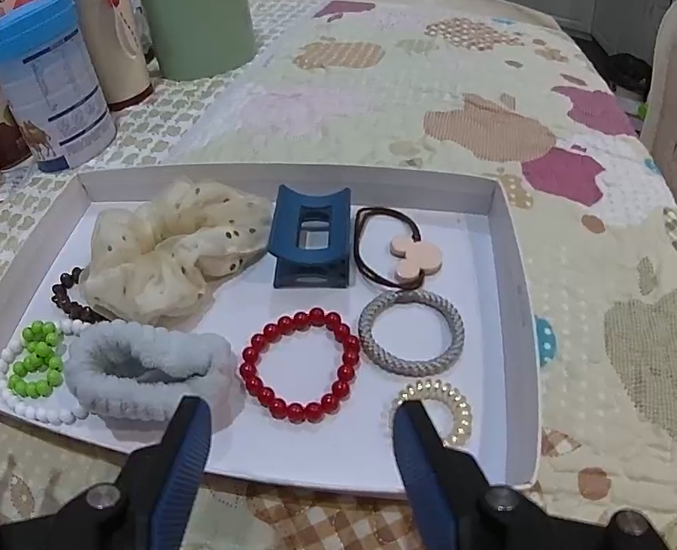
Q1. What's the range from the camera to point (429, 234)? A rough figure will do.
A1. 12 in

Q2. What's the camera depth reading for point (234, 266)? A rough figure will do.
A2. 11 in

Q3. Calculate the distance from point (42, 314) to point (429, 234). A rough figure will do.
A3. 11 in

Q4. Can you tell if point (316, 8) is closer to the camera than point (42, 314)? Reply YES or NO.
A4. NO

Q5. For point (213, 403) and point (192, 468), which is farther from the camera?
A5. point (213, 403)

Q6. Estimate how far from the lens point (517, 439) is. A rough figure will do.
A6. 8 in

